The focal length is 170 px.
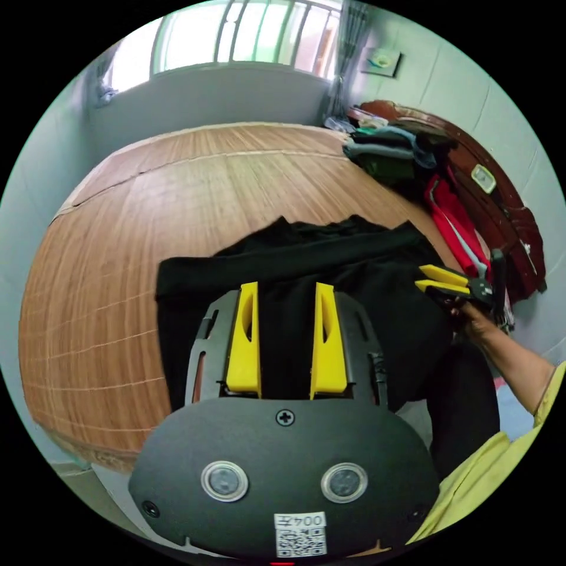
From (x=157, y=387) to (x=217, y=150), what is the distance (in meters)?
0.85

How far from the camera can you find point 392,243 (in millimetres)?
357

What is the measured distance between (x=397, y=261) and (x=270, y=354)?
331 millimetres

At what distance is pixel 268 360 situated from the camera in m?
0.20

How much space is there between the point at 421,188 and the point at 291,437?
112.3 centimetres

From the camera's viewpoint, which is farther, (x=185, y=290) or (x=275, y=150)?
(x=275, y=150)

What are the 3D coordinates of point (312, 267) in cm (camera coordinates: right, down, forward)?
(4.5, -3.5, 27.1)

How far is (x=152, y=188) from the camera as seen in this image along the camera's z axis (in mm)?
383

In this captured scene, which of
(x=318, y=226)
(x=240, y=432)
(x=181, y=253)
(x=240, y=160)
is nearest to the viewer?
(x=240, y=432)

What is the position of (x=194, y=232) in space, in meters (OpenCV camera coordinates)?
(-0.196, -0.121, 0.317)

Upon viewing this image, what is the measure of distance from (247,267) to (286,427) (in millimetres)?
235

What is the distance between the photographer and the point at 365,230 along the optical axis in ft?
1.26

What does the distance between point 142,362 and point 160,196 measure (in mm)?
452

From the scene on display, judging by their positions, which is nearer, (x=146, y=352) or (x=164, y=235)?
(x=146, y=352)

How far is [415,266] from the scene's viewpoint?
306 millimetres

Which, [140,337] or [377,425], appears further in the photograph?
[140,337]

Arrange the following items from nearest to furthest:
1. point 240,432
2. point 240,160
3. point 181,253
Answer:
point 240,432
point 181,253
point 240,160

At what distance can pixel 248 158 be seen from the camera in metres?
0.53

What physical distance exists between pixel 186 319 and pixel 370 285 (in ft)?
0.97

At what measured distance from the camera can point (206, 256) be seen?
0.29 metres

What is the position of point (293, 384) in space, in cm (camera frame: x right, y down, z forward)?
(1.1, 12.3, 19.4)

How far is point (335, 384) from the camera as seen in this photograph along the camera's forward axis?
0.06 metres

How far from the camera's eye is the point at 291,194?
433 millimetres
